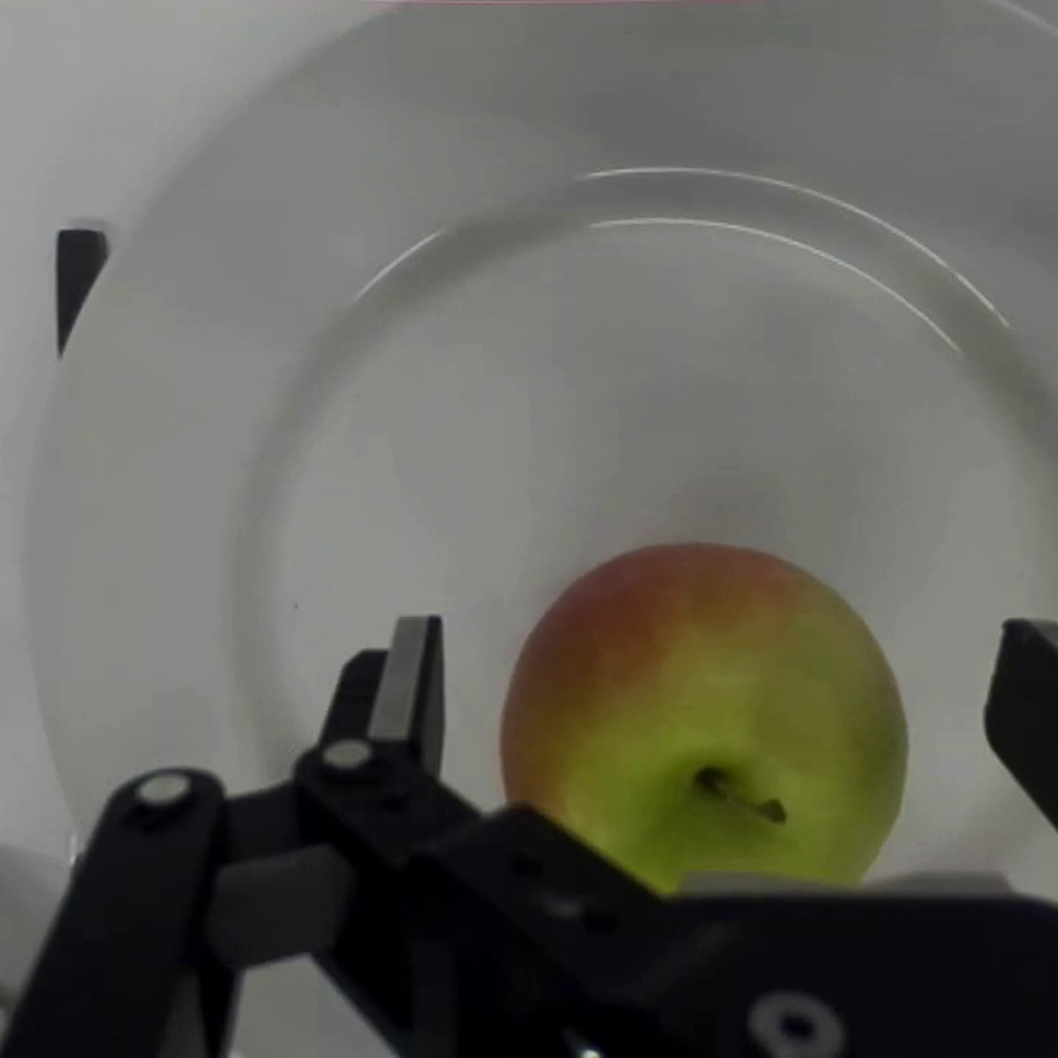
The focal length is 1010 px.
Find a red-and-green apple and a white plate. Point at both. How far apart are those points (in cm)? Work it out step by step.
Red-and-green apple: pixel (706, 661), depth ~ 14.9 cm
White plate: pixel (735, 88), depth ~ 19.7 cm
Gap across the image ~ 10.7 cm
Depth gap = 19.7 - 14.9 = 4.8 cm
Total distance = sqrt(gap across the image**2 + depth gap**2) = sqrt(10.7**2 + 4.8**2) = 11.7 cm
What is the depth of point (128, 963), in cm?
8.2
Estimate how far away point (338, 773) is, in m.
0.112
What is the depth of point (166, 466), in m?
0.215
